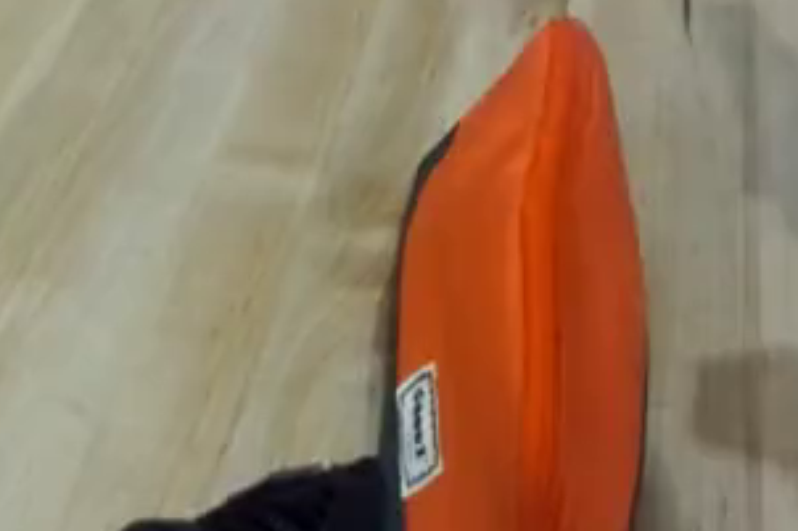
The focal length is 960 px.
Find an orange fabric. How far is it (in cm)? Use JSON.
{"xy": [521, 268], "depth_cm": 25.4}
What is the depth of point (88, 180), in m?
0.398
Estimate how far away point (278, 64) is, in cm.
44.2
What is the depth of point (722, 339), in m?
0.365
